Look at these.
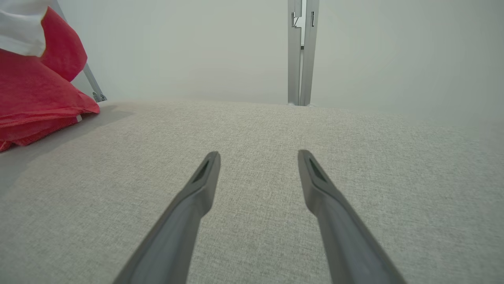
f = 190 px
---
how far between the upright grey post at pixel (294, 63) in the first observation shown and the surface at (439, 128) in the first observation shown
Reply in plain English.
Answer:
From the upright grey post at pixel (294, 63) in the first observation shown to the surface at (439, 128) in the first observation shown it is 16.7 in.
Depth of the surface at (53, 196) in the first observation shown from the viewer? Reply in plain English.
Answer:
The distance from the camera to the surface at (53, 196) in the first observation shown is 8.5 in.
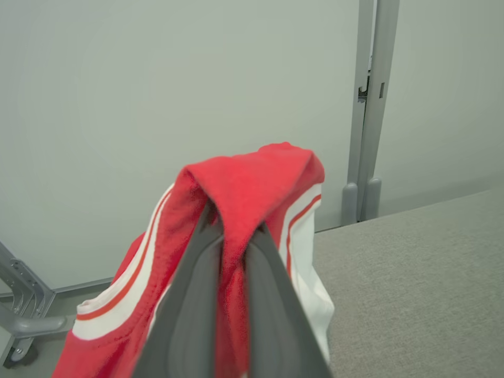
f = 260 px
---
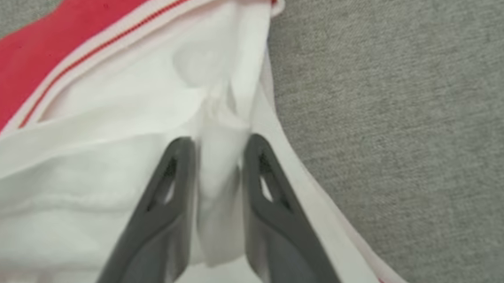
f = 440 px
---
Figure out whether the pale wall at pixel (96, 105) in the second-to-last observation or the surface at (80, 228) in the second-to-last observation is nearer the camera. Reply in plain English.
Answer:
Between the pale wall at pixel (96, 105) in the second-to-last observation and the surface at (80, 228) in the second-to-last observation, the nearer to the camera turns out to be the pale wall at pixel (96, 105) in the second-to-last observation.
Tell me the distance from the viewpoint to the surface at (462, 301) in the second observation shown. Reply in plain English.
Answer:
From the lens, the surface at (462, 301) in the second observation shown is about 12.6 in away.
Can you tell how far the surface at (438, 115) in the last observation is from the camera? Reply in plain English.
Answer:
Relative to the camera, the surface at (438, 115) in the last observation sits at a depth of 5.8 in.
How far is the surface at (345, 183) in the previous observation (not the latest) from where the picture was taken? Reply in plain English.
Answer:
The camera is separated from the surface at (345, 183) in the previous observation (not the latest) by 28.6 in.
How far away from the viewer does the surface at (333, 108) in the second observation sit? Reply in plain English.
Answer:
From the lens, the surface at (333, 108) in the second observation is about 23.3 in away.
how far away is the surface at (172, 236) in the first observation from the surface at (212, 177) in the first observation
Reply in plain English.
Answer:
The direct distance between the surface at (212, 177) in the first observation and the surface at (172, 236) in the first observation works out to 1.3 in.
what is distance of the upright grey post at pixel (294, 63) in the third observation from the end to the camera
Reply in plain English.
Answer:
The depth of the upright grey post at pixel (294, 63) in the third observation from the end is 23.6 in.
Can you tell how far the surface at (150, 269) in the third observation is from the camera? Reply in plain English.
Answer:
The surface at (150, 269) in the third observation appears at a camera distance of 2.7 in.
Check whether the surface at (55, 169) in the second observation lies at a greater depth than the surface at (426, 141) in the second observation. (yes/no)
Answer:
no
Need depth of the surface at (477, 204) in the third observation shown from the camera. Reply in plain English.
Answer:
The distance between the lens and the surface at (477, 204) in the third observation shown is 5.6 in.
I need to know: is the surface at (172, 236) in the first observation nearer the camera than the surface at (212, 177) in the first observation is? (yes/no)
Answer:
yes
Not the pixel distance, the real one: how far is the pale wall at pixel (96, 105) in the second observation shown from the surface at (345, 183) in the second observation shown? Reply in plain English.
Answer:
Taking depth into account, the pale wall at pixel (96, 105) in the second observation shown and the surface at (345, 183) in the second observation shown are 25.1 in apart.
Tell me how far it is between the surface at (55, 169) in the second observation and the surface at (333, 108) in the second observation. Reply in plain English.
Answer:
The distance of the surface at (55, 169) in the second observation from the surface at (333, 108) in the second observation is about 26.0 in.
